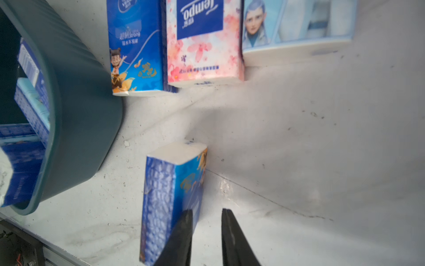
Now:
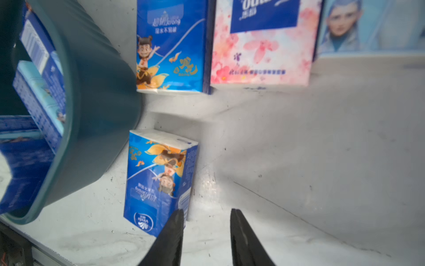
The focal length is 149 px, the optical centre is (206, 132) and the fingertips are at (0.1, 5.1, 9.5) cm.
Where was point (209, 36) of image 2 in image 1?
[165, 43]
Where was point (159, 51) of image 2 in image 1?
[126, 60]
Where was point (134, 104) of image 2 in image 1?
[115, 106]
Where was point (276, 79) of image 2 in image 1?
[212, 74]
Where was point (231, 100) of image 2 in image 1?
[194, 96]
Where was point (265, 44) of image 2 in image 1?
[202, 46]
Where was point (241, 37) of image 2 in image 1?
[184, 42]
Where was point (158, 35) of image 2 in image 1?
[125, 46]
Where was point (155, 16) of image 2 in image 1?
[121, 31]
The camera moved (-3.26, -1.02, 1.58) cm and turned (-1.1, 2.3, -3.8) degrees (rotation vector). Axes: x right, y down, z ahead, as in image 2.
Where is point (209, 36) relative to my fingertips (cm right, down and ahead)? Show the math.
In image 1: (165, 43)
Lens distortion: small
With the camera's turn undone = (165, 43) rotated by (1.1, -2.3, 3.8) degrees = (164, 35)
Shift in x = 164 - 209 = -45 px
Pixels from centre = 164 - 206 = -42 px
Depth = (focal length * move right - pixels from centre * move ahead) / shift = (149 * (-3.26) - (-42) * 1.58) / (-45) = (-485.74 - (-66.36)) / (-45) = -419.38 / (-45) = 9.3 cm
Right of the camera ≈ 0.2 cm
Down from the camera ≈ -5.7 cm
From the fingertips = (right, down, depth) - fingertips = (0.2, -5.7, 9.3) - (0.1, 5.1, 9.5) = (0.1, -10.8, -0.2) cm
Would the fingertips close on that exact spot? no
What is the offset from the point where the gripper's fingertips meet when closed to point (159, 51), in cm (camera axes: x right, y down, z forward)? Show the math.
In image 1: (126, 60)
Lens distortion: small
With the camera's turn undone = (126, 60) rotated by (1.1, -2.3, 3.8) degrees = (123, 49)
Shift in x = 123 - 159 = -36 px
Pixels from centre = 123 - 206 = -83 px
Depth = (focal length * move right - pixels from centre * move ahead) / shift = (149 * (-3.26) - (-83) * 1.58) / (-36) = (-485.74 - (-131.14)) / (-36) = -354.6 / (-36) = 9.9 cm
Right of the camera ≈ -3.1 cm
Down from the camera ≈ -5.0 cm
From the fingertips = (right, down, depth) - fingertips = (-3.1, -5.0, 9.9) - (0.1, 5.1, 9.5) = (-3.2, -10.1, 0.4) cm
Would the fingertips close on that exact spot? no
